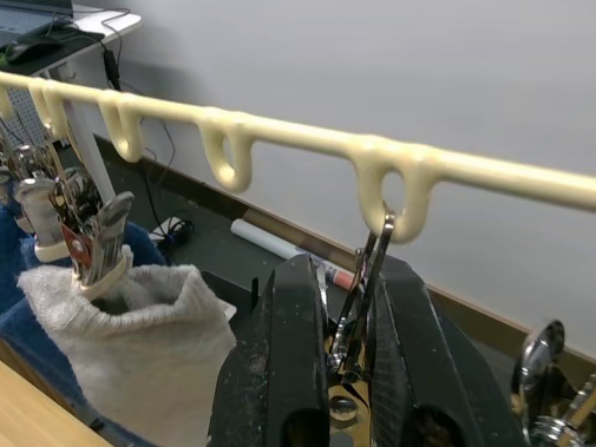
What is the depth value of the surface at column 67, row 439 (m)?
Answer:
0.332 meters
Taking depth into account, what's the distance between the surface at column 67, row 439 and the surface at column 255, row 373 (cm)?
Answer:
34.0 centimeters
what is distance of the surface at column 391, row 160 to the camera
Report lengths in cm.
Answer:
8.1 centimeters
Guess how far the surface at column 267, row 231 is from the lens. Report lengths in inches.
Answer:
53.4 inches
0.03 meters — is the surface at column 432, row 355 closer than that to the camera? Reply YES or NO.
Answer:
NO
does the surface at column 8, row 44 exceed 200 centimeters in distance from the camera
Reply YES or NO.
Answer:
NO
